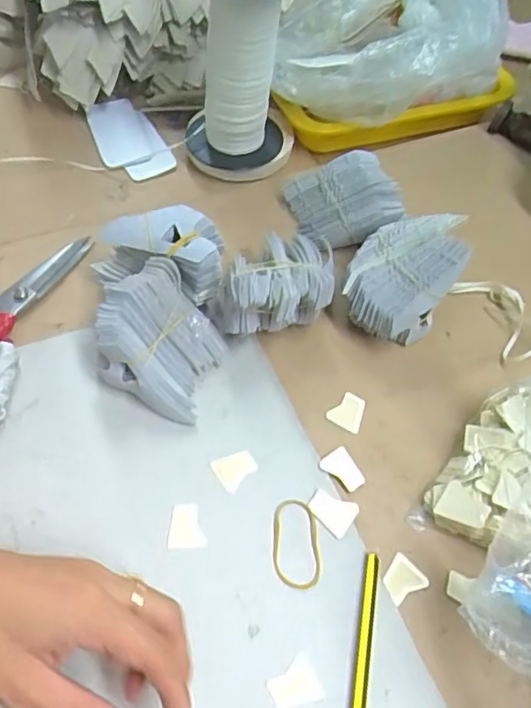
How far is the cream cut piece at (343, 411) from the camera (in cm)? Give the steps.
Opposite edges: (326, 412), (359, 431)
True span ≈ 2.7 cm
Span in the image = √((359 − 326)² + (431 − 412)²) = 38 px
Focal length ≈ 570 px
Distance from the camera = focal length × true span / span in the image = 570 × 2.7 / 38 = 40.5 cm
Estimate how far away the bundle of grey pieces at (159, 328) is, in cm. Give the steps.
Opposite edges: (164, 256), (164, 417)
True span ≈ 11.6 cm
Span in the image = 417 − 256 = 161 px
Distance from the camera = focal length × true span / span in the image = 570 × 11.6 / 161 = 41.1 cm
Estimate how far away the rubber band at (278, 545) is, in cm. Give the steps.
Opposite edges: (297, 499), (297, 590)
True span ≈ 5.8 cm
Span in the image = 590 − 499 = 91 px
Distance from the camera = focal length × true span / span in the image = 570 × 5.8 / 91 = 36.3 cm
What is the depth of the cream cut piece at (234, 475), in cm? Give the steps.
Opposite edges: (218, 480), (253, 457)
True span ≈ 2.9 cm
Span in the image = √((253 − 218)² + (480 − 457)²) = 42 px
Distance from the camera = focal length × true span / span in the image = 570 × 2.9 / 42 = 39.4 cm
